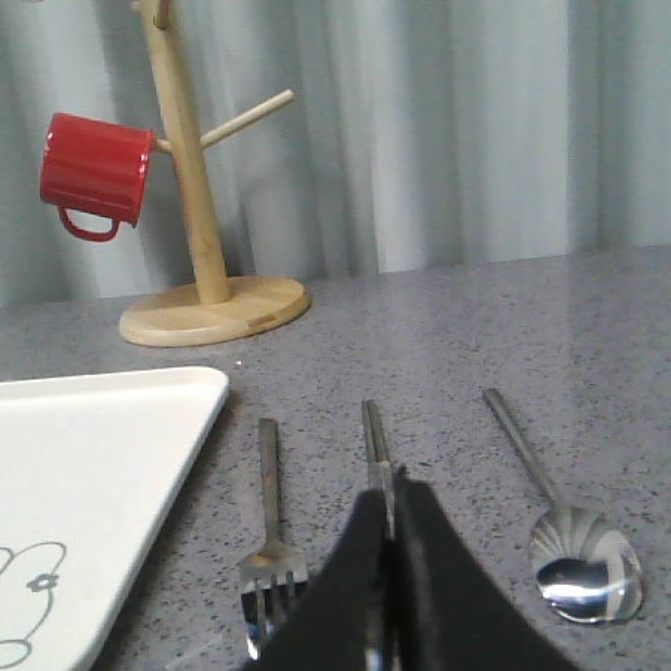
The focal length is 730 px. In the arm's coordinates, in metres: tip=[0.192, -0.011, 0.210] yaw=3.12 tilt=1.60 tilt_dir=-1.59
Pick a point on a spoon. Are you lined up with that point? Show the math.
Spoon: pixel (566, 521)
Spot straight below the gripper: below the picture
Gap right in the picture: about 0.057 m
Gap up in the picture: about 0.150 m
Picture right, in the arm's axes = (cos(yaw), sin(yaw)) = (cos(3.12), sin(3.12)) = (-1.000, 0.022)
Picture up, in the arm's axes = (-sin(yaw), cos(yaw)) = (-0.022, -1.000)
Move = gap right * picture right + gap up * picture up = 0.057 * (-1.000, 0.022) + 0.150 * (-0.022, -1.000) = (-0.060, -0.149) m
New position = tip + move = (0.192, -0.011) + (-0.060, -0.149) = (0.132, -0.160) m
Length of the move = sqrt((-0.060)^2 + (-0.149)^2) = 0.161 m
Lined up (within 0.02 m)? 0.161 >= 0.02, so no
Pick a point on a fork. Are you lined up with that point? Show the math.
Fork: pixel (270, 521)
Spot straight below the gripper: below the picture
Gap right in the picture: about -0.064 m
Gap up in the picture: about 0.167 m
Picture right, in the arm's axes = (cos(yaw), sin(yaw)) = (cos(3.12), sin(3.12)) = (-1.000, 0.022)
Picture up, in the arm's axes = (-sin(yaw), cos(yaw)) = (-0.022, -1.000)
Move = gap right * picture right + gap up * picture up = -0.064 * (-1.000, 0.022) + 0.167 * (-0.022, -1.000) = (0.060, -0.168) m
New position = tip + move = (0.192, -0.011) + (0.060, -0.168) = (0.252, -0.179) m
Length of the move = sqrt(0.060^2 + (-0.168)^2) = 0.178 m
Lined up (within 0.02 m)? 0.178 >= 0.02, so no
